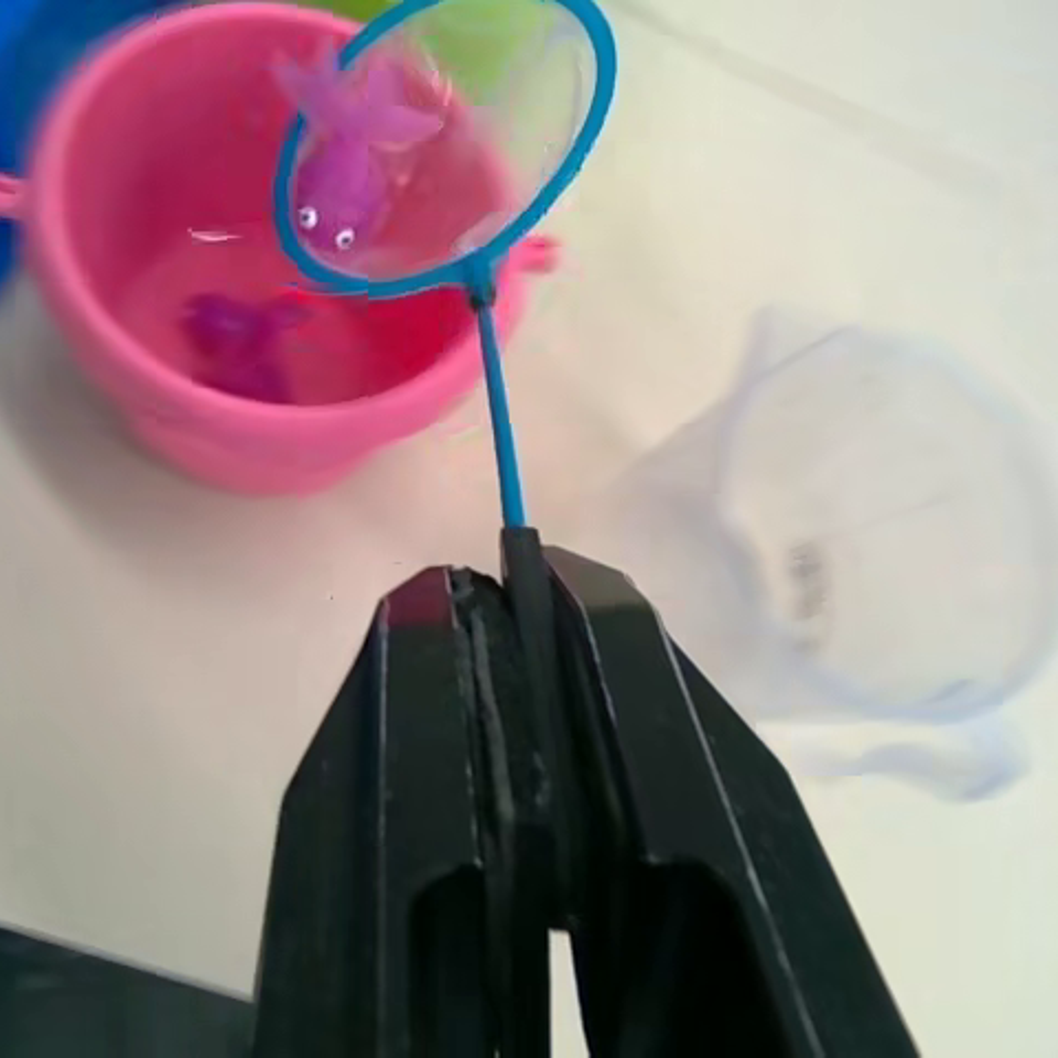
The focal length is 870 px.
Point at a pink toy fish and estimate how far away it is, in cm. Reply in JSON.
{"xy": [358, 115], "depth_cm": 18.5}
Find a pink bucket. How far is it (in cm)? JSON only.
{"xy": [109, 177], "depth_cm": 23.4}
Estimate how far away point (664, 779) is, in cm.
6.0
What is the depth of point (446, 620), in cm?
7.4
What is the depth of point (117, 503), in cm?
27.3
